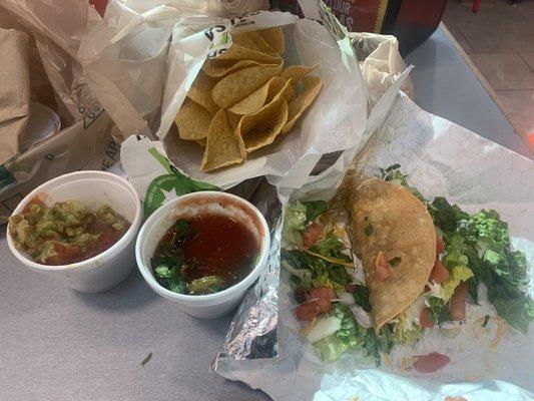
will need to grip the white foam bowl near (92,198), how wide is it
Roughly is fine. Tell me briefly.
=> Just about 9 centimeters.
Any idea how wide the foam cup of salsa near (203,252) is? Roughly is fine. Tell me briefly.
=> 9 centimeters or so.
Find the depth of the foam cup of salsa near (203,252). Roughly is fine. Tell me briefly.
=> The depth is 49 centimeters.
